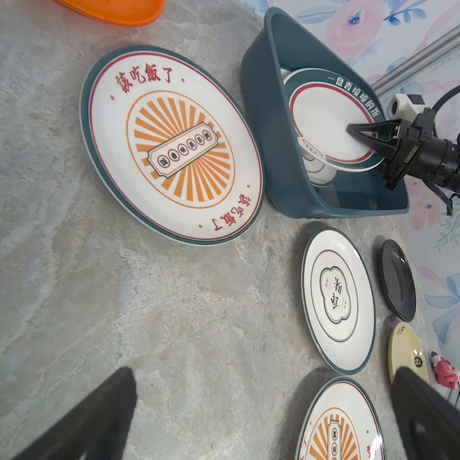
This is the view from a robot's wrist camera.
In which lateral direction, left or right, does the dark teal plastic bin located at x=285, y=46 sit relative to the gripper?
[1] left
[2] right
[2] right
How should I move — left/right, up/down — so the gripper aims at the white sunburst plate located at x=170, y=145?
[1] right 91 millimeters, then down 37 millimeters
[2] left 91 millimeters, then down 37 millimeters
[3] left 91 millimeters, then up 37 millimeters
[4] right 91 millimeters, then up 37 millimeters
[3] left 91 millimeters, then up 37 millimeters
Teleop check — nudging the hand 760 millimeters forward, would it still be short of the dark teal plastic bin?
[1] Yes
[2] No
[2] No
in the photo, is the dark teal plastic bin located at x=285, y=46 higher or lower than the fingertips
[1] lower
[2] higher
[2] higher
